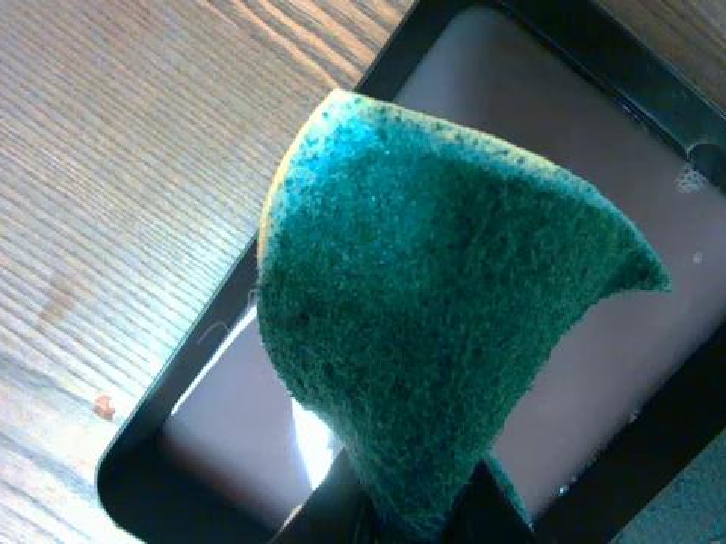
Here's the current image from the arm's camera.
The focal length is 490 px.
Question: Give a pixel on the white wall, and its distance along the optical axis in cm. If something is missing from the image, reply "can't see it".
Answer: can't see it

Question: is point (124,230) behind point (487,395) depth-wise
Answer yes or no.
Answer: Yes

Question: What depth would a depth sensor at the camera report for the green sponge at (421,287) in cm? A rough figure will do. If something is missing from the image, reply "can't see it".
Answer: 6cm

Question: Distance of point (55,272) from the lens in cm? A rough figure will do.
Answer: 24cm

